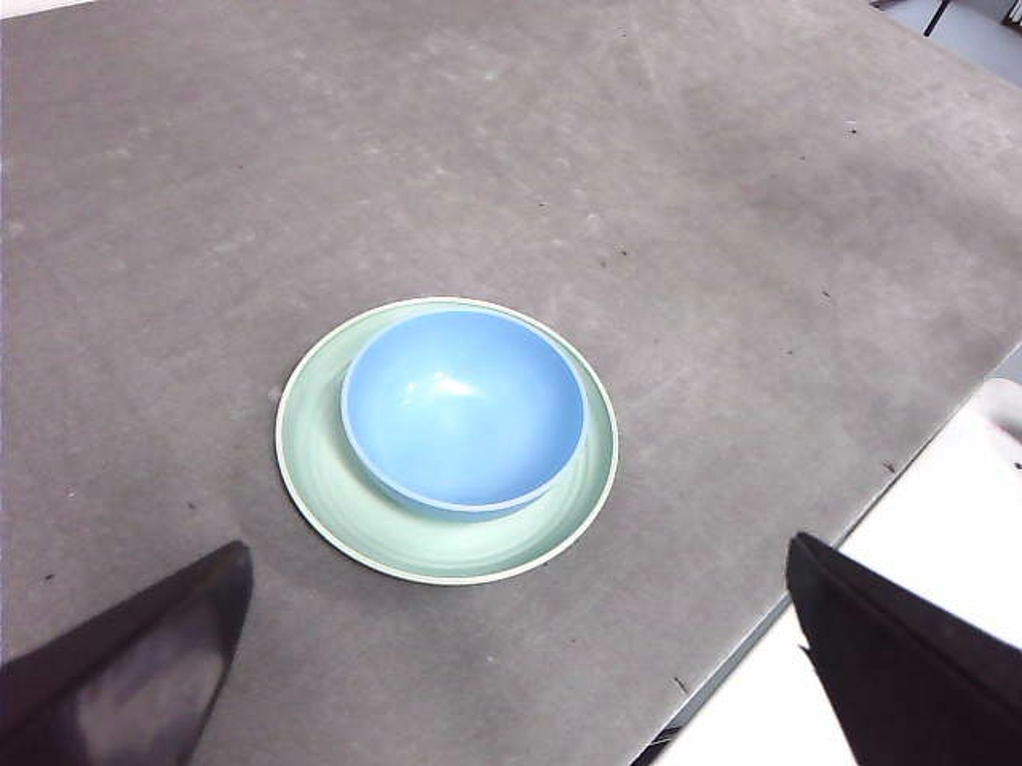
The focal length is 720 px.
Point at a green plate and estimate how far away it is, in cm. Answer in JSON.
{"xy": [395, 541], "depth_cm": 40.3}
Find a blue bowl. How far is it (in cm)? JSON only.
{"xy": [463, 406], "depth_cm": 46.1}
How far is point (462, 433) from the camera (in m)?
0.45
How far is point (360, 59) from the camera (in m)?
0.69
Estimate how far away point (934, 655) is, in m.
0.08
